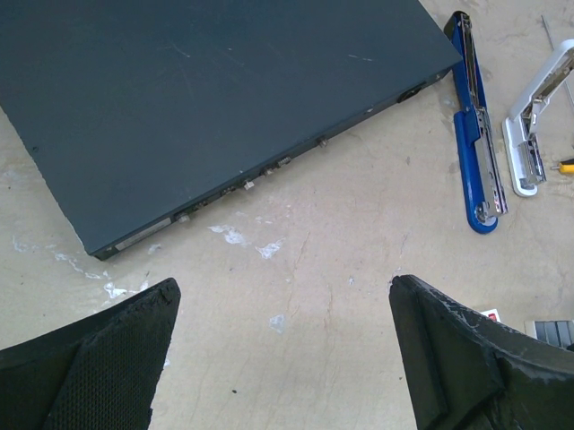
(1) Which object has the greater depth, the surface at (239, 258) or the surface at (537, 222)?
Solution: surface at (537, 222)
(2) Camera-to-surface at (11, 104) range (centimeters)?
Solution: 33.1
(3) From where this photo was taken, how far away is the surface at (42, 231) (centimeters)?
Solution: 34.8
(4) Depth to the surface at (22, 160), please. [centimeters]
Solution: 36.1
(5) Please give distance of the surface at (537, 222) from the surface at (22, 160). [centimeters]
Solution: 55.1
(6) Between the surface at (21, 250) and the surface at (336, 196), which is further from where the shot was taken?
Solution: surface at (336, 196)
(7) How far is the surface at (21, 250) located from the surface at (336, 196) (centimeters)?
Solution: 29.2
